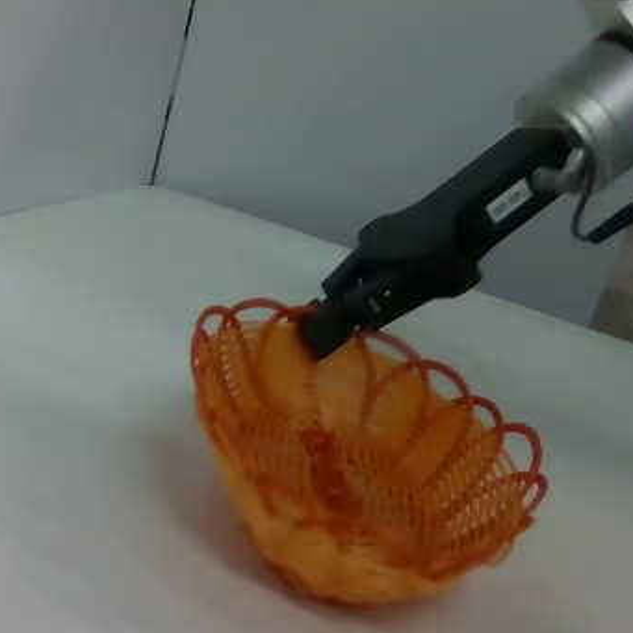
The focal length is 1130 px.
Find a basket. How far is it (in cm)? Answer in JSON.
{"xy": [377, 487], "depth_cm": 44.9}
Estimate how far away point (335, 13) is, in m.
0.850
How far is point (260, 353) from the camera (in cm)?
47.0
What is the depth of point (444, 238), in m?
0.457
